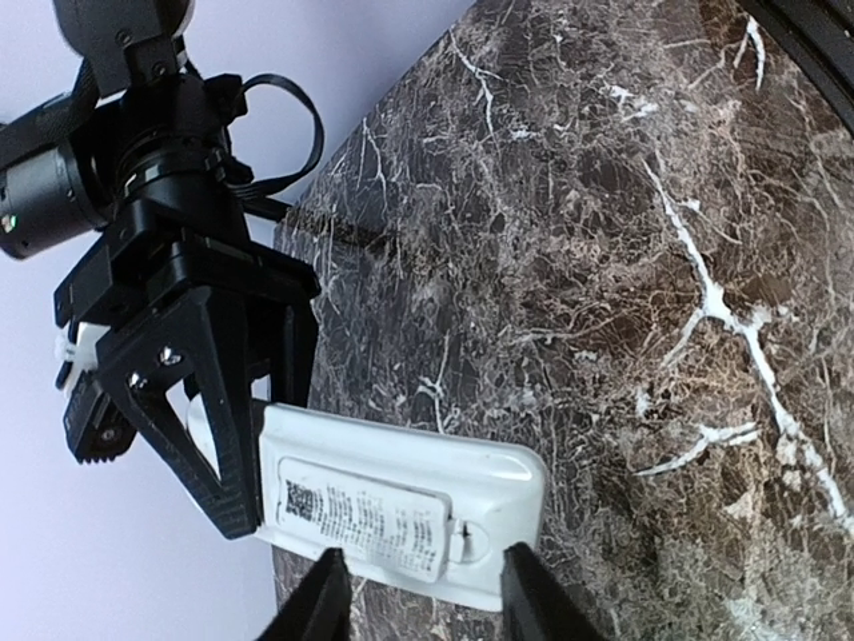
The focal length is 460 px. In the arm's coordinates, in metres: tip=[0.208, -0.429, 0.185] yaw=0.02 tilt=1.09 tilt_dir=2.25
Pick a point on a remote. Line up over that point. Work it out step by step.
Remote: pixel (400, 501)
Going straight down, the gripper lands at: (489, 553)
Gap right in the image ~ -0.017 m
Gap up in the image ~ 0.014 m
Image right, in the arm's axes = (cos(yaw), sin(yaw)) = (cos(0.02), sin(0.02)) = (1.000, 0.020)
Image up, in the arm's axes = (-sin(yaw), cos(yaw)) = (-0.020, 1.000)
Move = gap right * image right + gap up * image up = -0.017 * (1.000, 0.020) + 0.014 * (-0.020, 1.000) = (-0.017, 0.014) m
Goal = tip + move = (0.208, -0.429) + (-0.017, 0.014) = (0.191, -0.415) m
Distance to move = sqrt((-0.017)**2 + 0.014**2) = 0.022 m
Lined up to begin with (within 0.02 m)? 0.022 >= 0.02, so no
